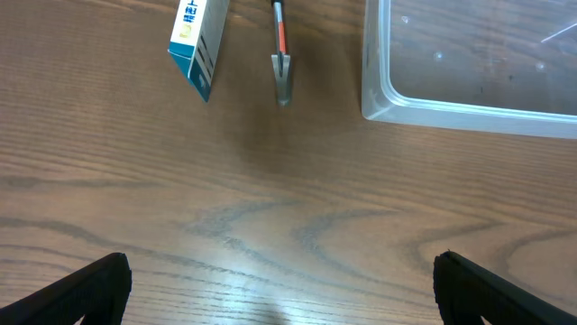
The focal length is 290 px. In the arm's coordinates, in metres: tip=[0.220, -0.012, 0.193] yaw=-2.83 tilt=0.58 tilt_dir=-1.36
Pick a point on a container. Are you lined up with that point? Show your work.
Container: at (470, 60)
Spot straight below the gripper: (275, 221)
Gap right in the image ≈ 0.216 m
Gap up in the image ≈ 0.179 m
Image right, in the arm's axes = (cos(yaw), sin(yaw)) = (cos(-2.83), sin(-2.83)) = (-0.952, -0.307)
Image up, in the arm's axes = (-sin(yaw), cos(yaw)) = (0.307, -0.952)
Move = gap right × image right + gap up × image up = 0.216 × (-0.952, -0.307) + 0.179 × (0.307, -0.952) = (-0.151, -0.237) m
New position = tip + move = (0.220, -0.012) + (-0.151, -0.237) = (0.069, -0.249) m
Length of the move = √((-0.151)² + (-0.237)²) = 0.281 m
Lined up (within 0.02 m)? 0.281 ≥ 0.02, so no
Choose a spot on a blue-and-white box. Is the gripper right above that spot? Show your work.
Blue-and-white box: at (201, 13)
Spot straight below the gripper: (275, 221)
Gap right in the image ≈ -0.065 m
Gap up in the image ≈ 0.171 m
Image right, in the arm's axes = (cos(yaw), sin(yaw)) = (cos(-2.83), sin(-2.83)) = (-0.952, -0.307)
Image up, in the arm's axes = (-sin(yaw), cos(yaw)) = (0.307, -0.952)
Move = gap right × image right + gap up × image up = -0.065 × (-0.952, -0.307) + 0.171 × (0.307, -0.952) = (0.114, -0.143) m
New position = tip + move = (0.220, -0.012) + (0.114, -0.143) = (0.334, -0.155) m
Length of the move = √(0.114² + (-0.143)²) = 0.183 m
Lined up (within 0.02 m)? 0.183 ≥ 0.02, so no
